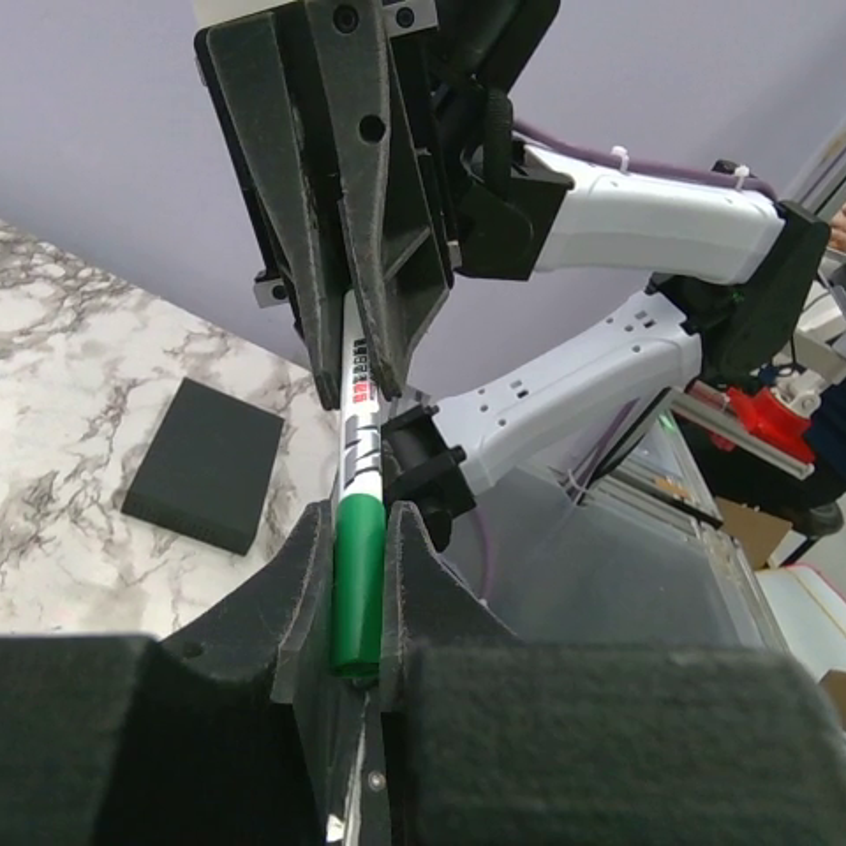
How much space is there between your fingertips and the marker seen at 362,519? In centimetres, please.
0.5 centimetres from the fingertips.
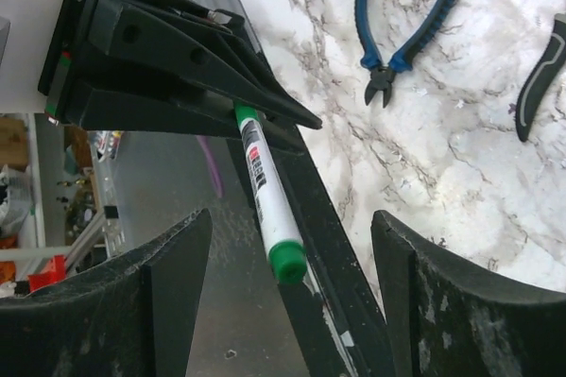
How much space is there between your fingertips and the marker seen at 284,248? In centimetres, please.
4.9 centimetres from the fingertips.
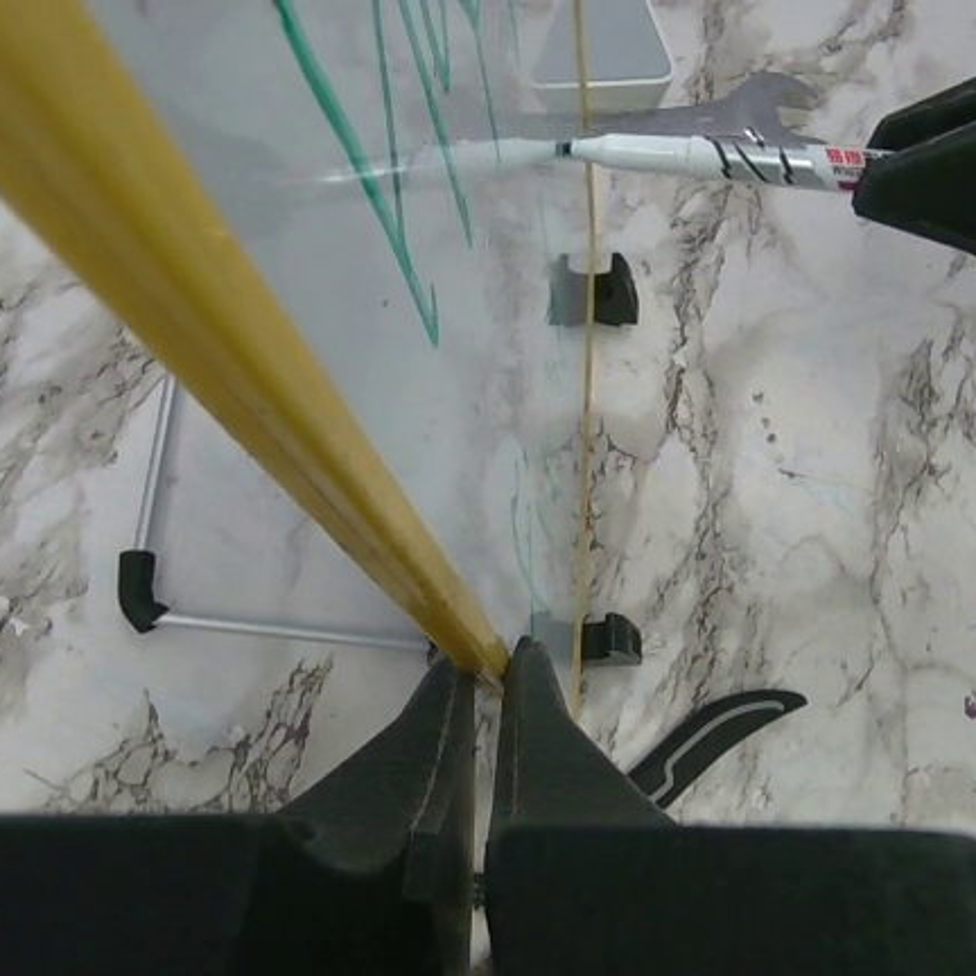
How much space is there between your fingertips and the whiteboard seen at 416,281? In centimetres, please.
6.7 centimetres from the fingertips.
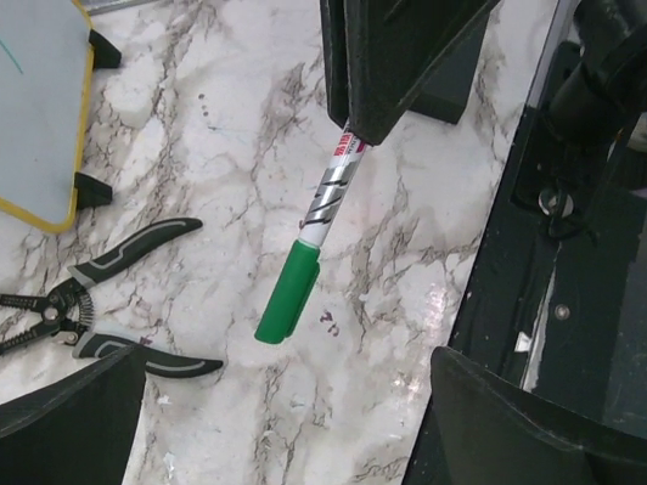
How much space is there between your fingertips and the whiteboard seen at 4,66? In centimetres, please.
31.3 centimetres from the fingertips.
